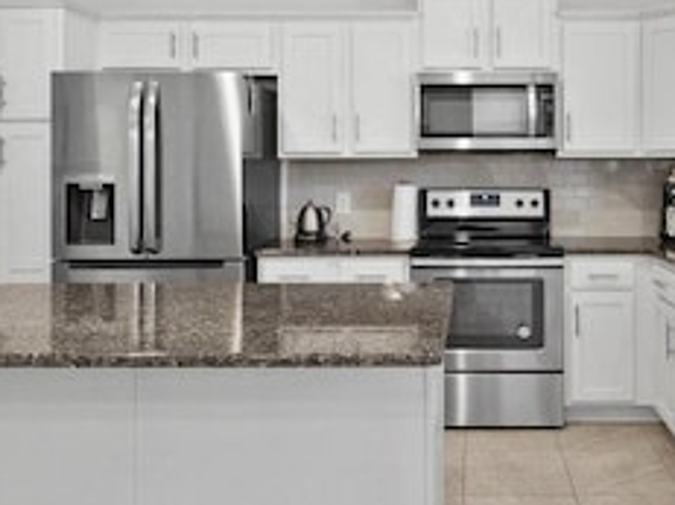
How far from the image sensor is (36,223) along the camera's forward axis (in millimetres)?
4629

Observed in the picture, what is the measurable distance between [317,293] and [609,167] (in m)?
2.55

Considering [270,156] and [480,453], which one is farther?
[270,156]

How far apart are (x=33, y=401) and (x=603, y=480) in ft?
7.59

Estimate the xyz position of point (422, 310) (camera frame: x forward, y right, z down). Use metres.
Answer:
(2.46, 0.25, 0.16)

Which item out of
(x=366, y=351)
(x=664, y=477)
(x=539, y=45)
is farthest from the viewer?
(x=539, y=45)

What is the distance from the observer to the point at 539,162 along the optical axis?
4.79m

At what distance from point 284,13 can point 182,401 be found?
287cm

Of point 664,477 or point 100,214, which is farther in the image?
point 100,214

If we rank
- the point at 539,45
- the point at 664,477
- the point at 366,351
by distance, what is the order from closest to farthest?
the point at 366,351
the point at 664,477
the point at 539,45

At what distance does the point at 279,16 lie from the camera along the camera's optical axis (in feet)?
15.1

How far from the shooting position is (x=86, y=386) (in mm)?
2335

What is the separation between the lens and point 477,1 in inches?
172

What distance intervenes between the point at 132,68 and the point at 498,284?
7.45 feet

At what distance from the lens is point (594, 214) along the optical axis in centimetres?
478

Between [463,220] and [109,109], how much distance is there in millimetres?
1927

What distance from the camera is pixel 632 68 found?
4.33m

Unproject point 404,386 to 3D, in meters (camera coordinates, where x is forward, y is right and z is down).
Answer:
(2.20, 0.18, 0.33)

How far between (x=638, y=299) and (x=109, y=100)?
111 inches

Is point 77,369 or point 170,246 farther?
point 170,246

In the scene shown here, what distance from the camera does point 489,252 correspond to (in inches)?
170

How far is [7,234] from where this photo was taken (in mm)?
4664

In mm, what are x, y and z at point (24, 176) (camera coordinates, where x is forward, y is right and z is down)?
(4649, -1546, -411)
